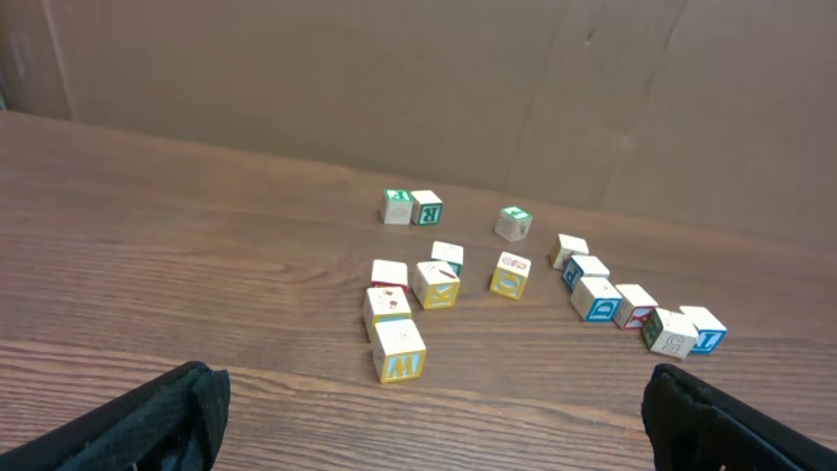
<question>Is it wrong to say the pale wooden cube at column 399, row 351 isn't to the left of the blue-lettered cube at column 708, row 325?</question>
<answer>yes</answer>
<question>A tight bounding box around the pale wooden cube at column 399, row 351 must grow to also include the blue-lettered cube at column 708, row 325. Which side edge has to be pushed outward, the left or right one?</question>
<answer>right</answer>
